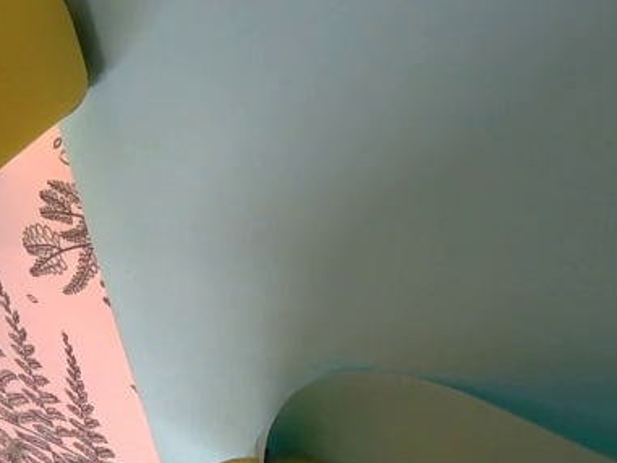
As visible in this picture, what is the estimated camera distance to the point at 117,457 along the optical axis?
0.407ft

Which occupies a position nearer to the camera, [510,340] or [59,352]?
[510,340]

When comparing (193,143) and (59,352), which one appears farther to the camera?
(59,352)

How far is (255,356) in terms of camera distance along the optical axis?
87 millimetres

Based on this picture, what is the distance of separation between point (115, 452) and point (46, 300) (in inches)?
1.34

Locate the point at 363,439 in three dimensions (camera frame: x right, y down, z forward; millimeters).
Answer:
(7, 26, 78)

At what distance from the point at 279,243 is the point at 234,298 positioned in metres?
0.01

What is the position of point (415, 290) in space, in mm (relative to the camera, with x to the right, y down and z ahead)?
(11, 6, 67)

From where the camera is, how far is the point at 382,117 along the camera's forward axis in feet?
0.20

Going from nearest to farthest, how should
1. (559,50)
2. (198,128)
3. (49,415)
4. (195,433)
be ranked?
(559,50), (198,128), (195,433), (49,415)

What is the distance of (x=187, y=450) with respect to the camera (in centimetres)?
10.7

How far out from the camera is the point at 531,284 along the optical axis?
0.06 m

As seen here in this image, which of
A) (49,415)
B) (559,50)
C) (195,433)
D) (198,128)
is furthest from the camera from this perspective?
(49,415)

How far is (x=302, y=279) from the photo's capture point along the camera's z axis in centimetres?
7.6

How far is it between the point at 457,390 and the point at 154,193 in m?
0.05

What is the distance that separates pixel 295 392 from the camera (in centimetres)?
8.3

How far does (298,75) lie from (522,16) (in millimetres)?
23

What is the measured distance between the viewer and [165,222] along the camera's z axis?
8.7 centimetres

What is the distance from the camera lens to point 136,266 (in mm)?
95

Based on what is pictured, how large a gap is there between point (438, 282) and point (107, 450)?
0.295 feet

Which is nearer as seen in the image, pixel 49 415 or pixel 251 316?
pixel 251 316

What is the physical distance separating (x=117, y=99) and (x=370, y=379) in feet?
0.16

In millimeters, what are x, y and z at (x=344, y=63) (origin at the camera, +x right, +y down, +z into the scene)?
(3, -16, 62)
